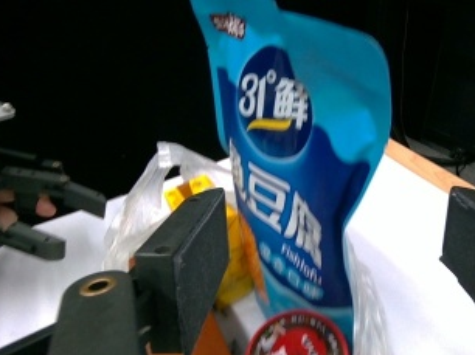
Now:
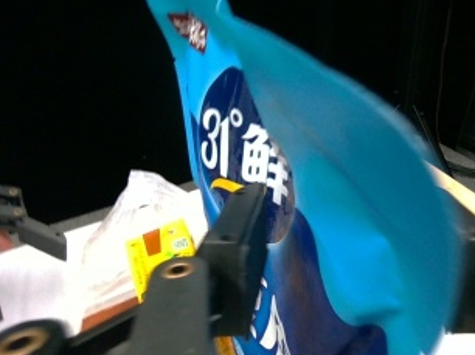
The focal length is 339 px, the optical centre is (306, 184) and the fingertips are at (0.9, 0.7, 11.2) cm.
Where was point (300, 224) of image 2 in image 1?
[316, 132]
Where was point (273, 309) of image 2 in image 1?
[296, 200]
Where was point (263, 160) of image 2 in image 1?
[289, 101]
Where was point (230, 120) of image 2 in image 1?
[266, 78]
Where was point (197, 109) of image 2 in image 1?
[237, 76]
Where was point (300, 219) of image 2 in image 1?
[316, 130]
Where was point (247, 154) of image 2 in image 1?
[278, 99]
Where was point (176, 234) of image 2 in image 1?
[203, 185]
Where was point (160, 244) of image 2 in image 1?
[192, 191]
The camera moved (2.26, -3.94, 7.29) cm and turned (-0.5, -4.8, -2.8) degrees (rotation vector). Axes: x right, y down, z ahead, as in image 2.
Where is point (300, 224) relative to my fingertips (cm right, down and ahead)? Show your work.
Match in image 1: (316, 132)
Lens distortion: small
With the camera's turn undone = (316, 132) rotated by (0.5, 4.8, 2.8) degrees = (347, 130)
Parallax in y = 130 - 224 = -94 px
Pixels from centre = 130 - 184 = -54 px
Depth = (focal length × move down - pixels from centre × move ahead) / parallax = (339 × (-3.94) - (-54) × 7.29) / (-94) = (-1335.66 - (-393.66)) / (-94) = -942 / (-94) = 10.0 cm
Right of the camera = (x - centre x) × depth / focal length = (300 - 306) × 10.0 / 339 = -0.2 cm
Down from the camera = (y - centre y) × depth / focal length = (224 - 184) × 10.0 / 339 = 1.2 cm
From the fingertips = (right, down, depth) - fingertips = (-0.2, 1.2, 10.0) - (0.9, 0.7, 11.2) = (-1.1, 0.5, -1.2) cm
Between the fingers? yes
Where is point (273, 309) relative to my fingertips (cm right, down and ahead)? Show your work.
Match in image 1: (296, 200)
Lens distortion: small
With the camera's turn undone = (296, 200) rotated by (0.5, 4.8, 2.8) degrees = (324, 197)
Parallax in y = 197 - 309 = -112 px
Pixels from centre = 197 - 184 = 13 px
Depth = (focal length × move down - pixels from centre × move ahead) / parallax = (339 × (-3.94) - 13 × 7.29) / (-112) = (-1335.66 - 94.77) / (-112) = -1430.43 / (-112) = 12.8 cm
Right of the camera = (x - centre x) × depth / focal length = (273 - 306) × 12.8 / 339 = -1.2 cm
Down from the camera = (y - centre y) × depth / focal length = (309 - 184) × 12.8 / 339 = 4.7 cm
From the fingertips = (right, down, depth) - fingertips = (-1.2, 4.7, 12.8) - (0.9, 0.7, 11.2) = (-2.1, 4.0, 1.6) cm
Between the fingers? no
